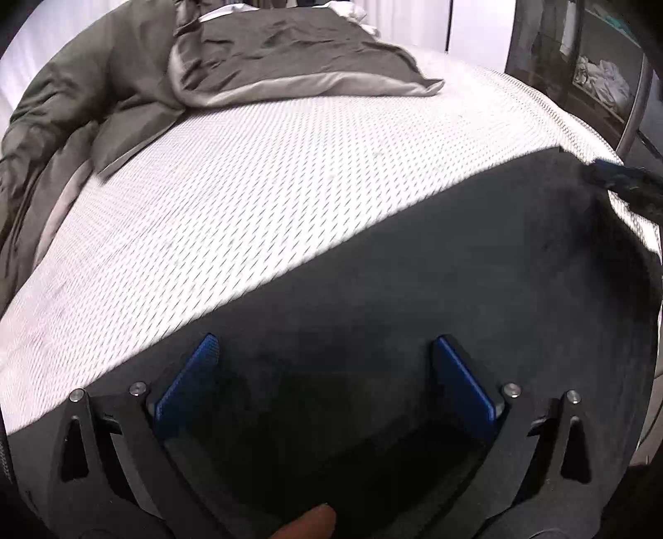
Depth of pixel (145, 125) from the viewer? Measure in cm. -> 25.4cm from the camera.
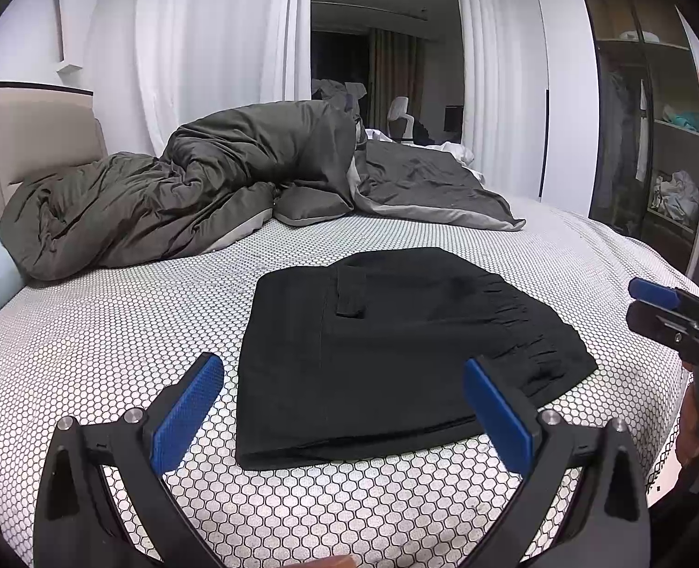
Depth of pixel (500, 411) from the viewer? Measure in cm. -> 7.5cm from the camera.
